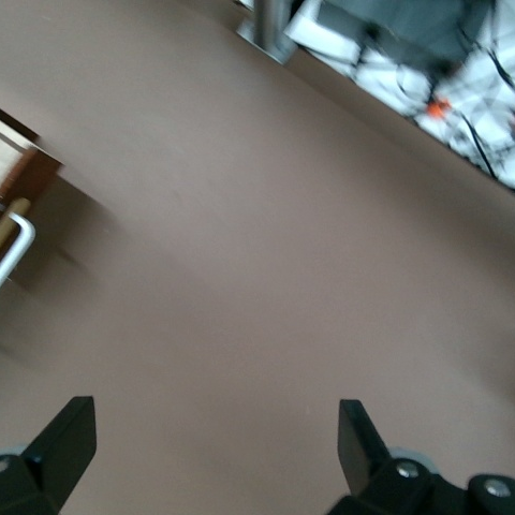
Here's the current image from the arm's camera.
Gripper needs to face the white bar handle. What's the shift across and up/down?
left 24.5 cm, up 5.2 cm
distance camera the white bar handle
48.4 cm
